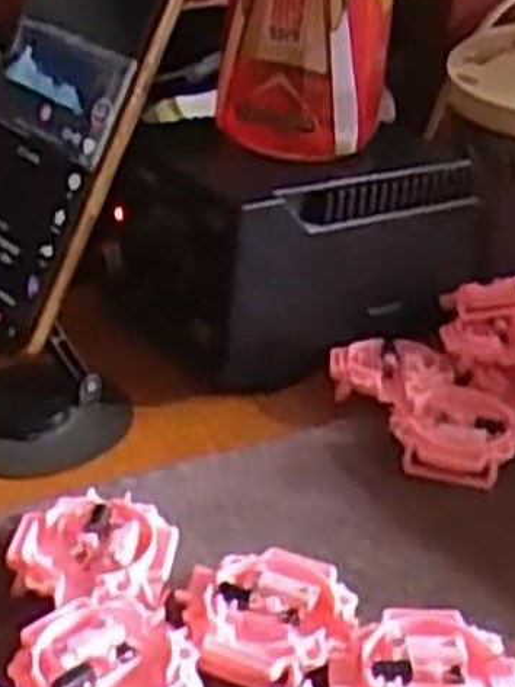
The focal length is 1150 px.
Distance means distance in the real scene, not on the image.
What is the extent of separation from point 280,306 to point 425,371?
0.068 m

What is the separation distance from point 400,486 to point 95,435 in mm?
127

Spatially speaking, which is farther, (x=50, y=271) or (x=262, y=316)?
(x=262, y=316)

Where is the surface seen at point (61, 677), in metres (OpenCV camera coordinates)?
(-0.056, 0.095, 0.330)

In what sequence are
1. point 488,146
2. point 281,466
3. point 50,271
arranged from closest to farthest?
point 50,271 < point 281,466 < point 488,146

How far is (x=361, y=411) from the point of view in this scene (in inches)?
18.92

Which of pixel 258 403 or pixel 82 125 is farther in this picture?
pixel 258 403

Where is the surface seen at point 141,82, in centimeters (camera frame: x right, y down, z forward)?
(-4.0, -9.1, 40.6)

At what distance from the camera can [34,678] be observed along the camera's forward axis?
12.94 inches

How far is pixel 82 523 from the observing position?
0.393 metres

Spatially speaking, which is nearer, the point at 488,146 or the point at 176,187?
the point at 176,187

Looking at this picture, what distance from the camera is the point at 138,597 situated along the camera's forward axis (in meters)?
0.364

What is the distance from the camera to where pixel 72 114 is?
416mm

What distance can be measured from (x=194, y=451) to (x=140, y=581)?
0.314 feet

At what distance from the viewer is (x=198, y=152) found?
519 millimetres

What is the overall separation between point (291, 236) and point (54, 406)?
12.1 centimetres

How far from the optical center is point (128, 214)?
534 mm

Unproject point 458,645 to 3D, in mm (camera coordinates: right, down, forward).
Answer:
(61, 91, 345)

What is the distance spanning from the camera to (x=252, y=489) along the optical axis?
0.436m

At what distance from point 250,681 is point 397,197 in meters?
0.244

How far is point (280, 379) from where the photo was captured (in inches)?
19.88

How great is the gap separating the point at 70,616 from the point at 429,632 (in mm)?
109

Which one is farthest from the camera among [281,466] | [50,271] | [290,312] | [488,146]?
[488,146]
